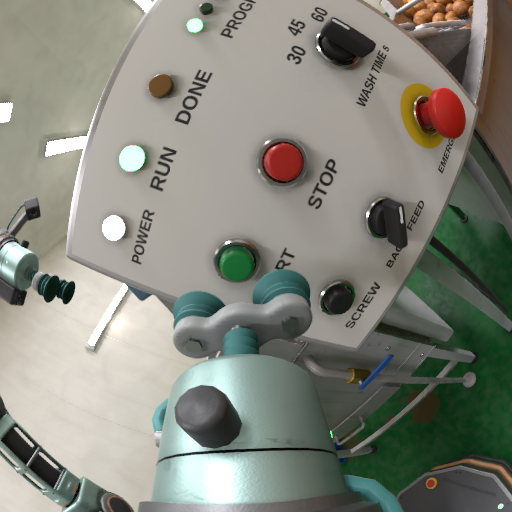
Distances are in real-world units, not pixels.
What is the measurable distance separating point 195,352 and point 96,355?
2.831 metres

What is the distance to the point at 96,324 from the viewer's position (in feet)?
7.803

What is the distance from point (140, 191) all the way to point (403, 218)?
19.1 cm

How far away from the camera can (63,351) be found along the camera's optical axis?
184.9 cm

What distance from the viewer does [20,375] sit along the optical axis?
1.308m

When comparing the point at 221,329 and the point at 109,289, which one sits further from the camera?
the point at 109,289

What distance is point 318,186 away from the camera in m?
0.163

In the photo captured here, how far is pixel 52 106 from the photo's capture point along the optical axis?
64.72 inches

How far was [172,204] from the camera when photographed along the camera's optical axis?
0.160 metres

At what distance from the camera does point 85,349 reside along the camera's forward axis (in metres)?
2.038

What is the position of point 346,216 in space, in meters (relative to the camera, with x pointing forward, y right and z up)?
(0.174, 0.070, 0.031)

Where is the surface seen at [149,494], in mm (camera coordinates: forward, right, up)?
(1136, -916, -2051)

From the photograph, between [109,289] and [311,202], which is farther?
[109,289]

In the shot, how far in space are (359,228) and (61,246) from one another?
172.49 inches

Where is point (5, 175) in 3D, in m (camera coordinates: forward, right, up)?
(1.394, -2.678, 0.860)

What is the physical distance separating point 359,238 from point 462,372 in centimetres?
111.7

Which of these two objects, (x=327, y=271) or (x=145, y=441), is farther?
(x=145, y=441)

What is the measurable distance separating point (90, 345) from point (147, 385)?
2.594 feet

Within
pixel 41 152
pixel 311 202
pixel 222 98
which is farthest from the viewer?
pixel 41 152

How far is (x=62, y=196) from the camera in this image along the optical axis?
2.718 m

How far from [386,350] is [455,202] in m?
0.711

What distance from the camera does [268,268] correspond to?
0.185 m

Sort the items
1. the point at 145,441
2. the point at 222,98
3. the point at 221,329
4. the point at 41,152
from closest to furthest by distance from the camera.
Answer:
the point at 221,329 < the point at 222,98 < the point at 145,441 < the point at 41,152
